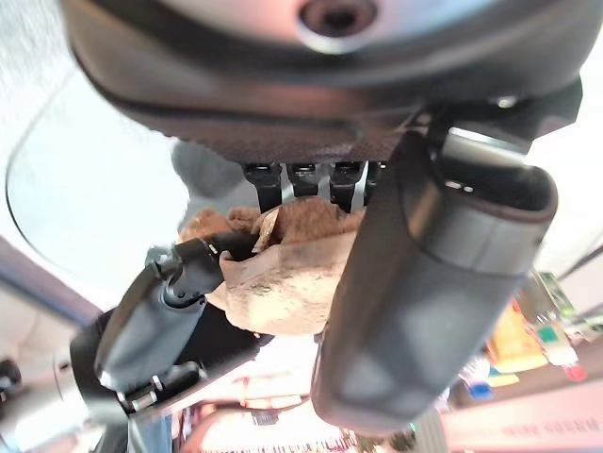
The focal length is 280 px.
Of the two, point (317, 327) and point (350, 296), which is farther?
point (317, 327)

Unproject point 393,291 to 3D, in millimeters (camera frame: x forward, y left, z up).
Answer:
(64, -17, -12)

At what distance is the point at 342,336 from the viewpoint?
0.080 meters

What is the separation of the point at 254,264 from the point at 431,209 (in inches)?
3.64

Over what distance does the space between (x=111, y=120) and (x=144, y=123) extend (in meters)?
0.189

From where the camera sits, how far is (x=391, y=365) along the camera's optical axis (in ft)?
0.242

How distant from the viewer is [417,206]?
0.178 feet

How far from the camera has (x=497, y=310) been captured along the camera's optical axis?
0.209 feet

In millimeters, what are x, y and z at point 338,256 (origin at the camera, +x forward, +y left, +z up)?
(123, -10, -7)

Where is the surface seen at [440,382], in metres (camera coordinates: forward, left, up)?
(0.078, -0.034, -0.039)

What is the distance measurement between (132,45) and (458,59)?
51 mm

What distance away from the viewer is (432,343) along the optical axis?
6.7 centimetres

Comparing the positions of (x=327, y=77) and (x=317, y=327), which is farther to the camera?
(x=317, y=327)

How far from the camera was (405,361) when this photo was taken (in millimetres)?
72

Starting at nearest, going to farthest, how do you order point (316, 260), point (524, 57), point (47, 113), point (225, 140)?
1. point (524, 57)
2. point (225, 140)
3. point (316, 260)
4. point (47, 113)

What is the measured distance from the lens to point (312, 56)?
0.047 metres

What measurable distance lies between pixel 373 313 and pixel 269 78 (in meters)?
0.055

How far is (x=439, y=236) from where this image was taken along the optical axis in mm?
53

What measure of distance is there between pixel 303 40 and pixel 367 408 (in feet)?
0.309

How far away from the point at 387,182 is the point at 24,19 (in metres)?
0.228

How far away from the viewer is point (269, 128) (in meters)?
0.062

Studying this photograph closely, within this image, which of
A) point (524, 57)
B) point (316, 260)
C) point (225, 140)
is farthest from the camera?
point (316, 260)

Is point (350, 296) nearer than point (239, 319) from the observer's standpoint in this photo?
Yes
